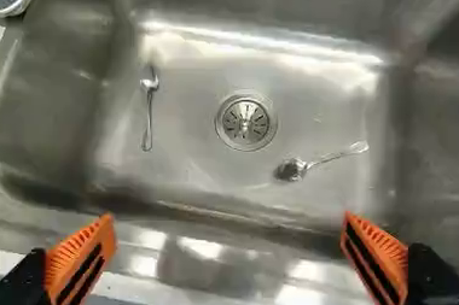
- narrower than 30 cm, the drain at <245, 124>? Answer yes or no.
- Yes.
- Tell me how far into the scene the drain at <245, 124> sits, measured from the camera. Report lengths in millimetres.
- About 514 mm from the camera.
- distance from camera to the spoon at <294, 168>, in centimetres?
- Its depth is about 48.9 cm.
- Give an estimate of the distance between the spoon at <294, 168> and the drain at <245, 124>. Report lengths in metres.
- Around 0.113 m.
